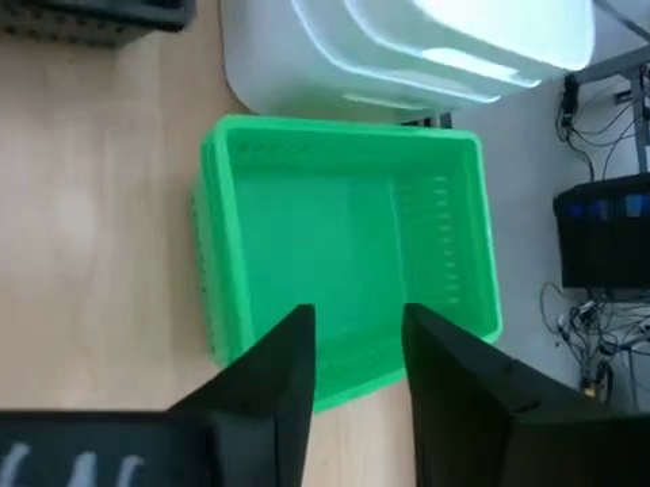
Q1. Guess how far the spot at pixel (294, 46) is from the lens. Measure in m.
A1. I'd estimate 0.169 m.

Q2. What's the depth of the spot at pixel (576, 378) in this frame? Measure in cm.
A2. Looks like 214.0 cm.

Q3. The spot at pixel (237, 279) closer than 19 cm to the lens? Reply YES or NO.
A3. YES

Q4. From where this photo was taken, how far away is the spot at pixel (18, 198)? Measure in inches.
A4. It's about 6.5 in away.

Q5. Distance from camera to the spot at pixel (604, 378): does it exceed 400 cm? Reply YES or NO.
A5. NO

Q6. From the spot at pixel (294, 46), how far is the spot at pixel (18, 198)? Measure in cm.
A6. Best guess: 12.0 cm.

